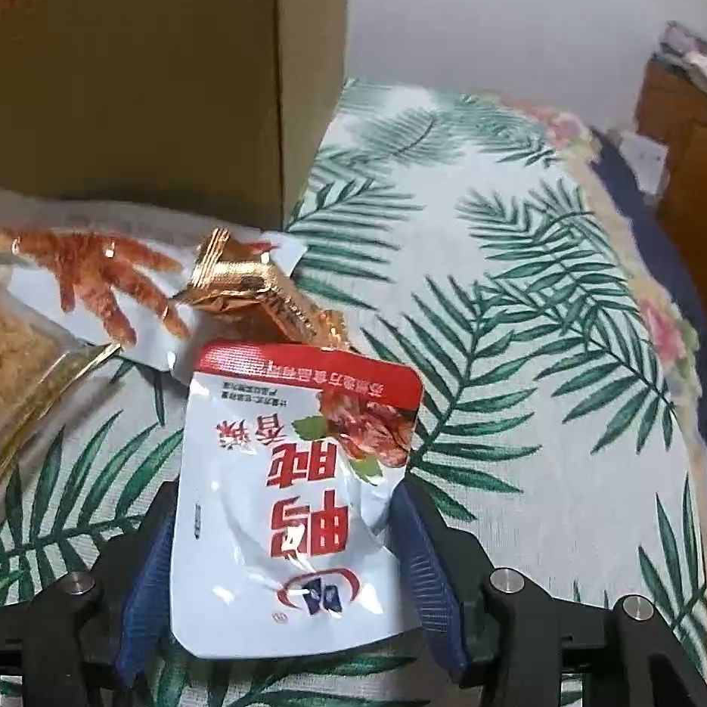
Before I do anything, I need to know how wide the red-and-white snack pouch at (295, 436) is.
Probably around 5.1 centimeters.
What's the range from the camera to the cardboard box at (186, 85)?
14.6 centimeters.
